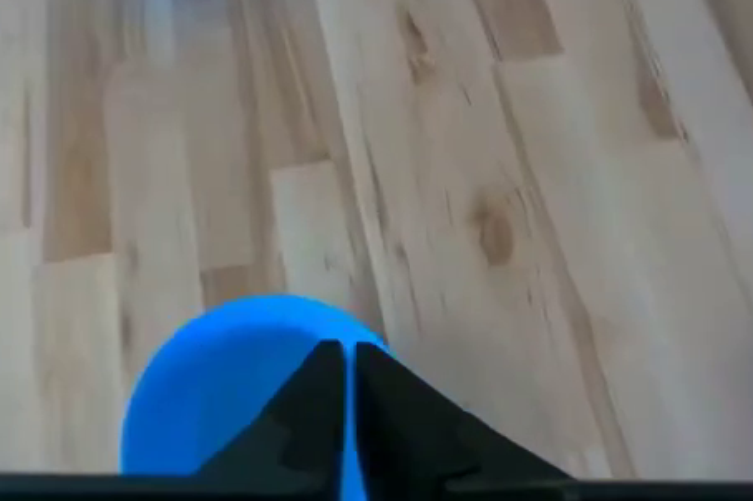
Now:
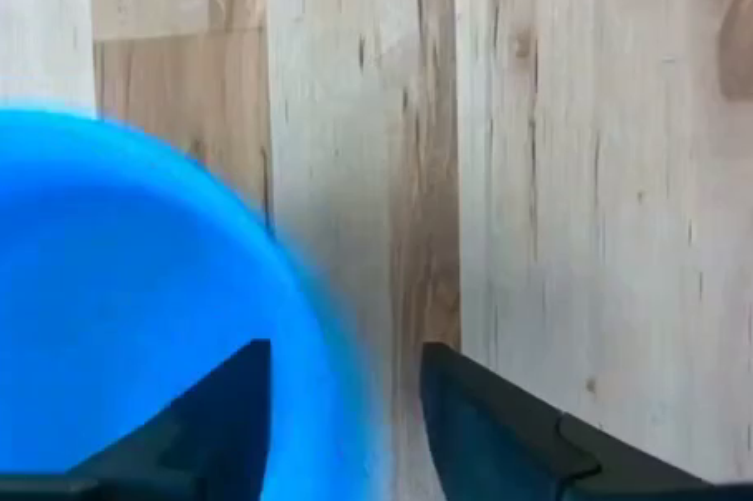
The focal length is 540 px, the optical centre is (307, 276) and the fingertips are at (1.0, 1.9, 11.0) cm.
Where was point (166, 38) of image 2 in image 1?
[234, 267]
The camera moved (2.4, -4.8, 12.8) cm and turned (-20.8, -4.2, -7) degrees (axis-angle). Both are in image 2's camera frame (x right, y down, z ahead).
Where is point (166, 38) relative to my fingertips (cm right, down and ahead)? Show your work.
In image 1: (234, 267)
Lens distortion: small
Without the rotation = (234, 267) rotated by (20.8, 4.2, 7) degrees = (285, 54)
Parallax in x = 285 - 166 = 119 px
Pixels from centre = 285 - 307 = -22 px
Depth = (focal length * move right - pixels from centre * move ahead) / parallax = (540 * 2.4 - (-22) * 12.8) / 119 = (1296 - (-281.6)) / 119 = 1577.6 / 119 = 13.3 cm
Right of the camera = (x - centre x) * depth / focal length = (166 - 307) * 13.3 / 540 = -3.5 cm
Down from the camera = (y - centre y) * depth / focal length = (38 - 276) * 13.3 / 540 = -5.9 cm
Offset = (right, down, depth) - fingertips = (-3.5, -5.9, 13.3) - (1.0, 1.9, 11.0) = (-4.5, -7.8, 2.3) cm
Is that point where the fingertips would close? no
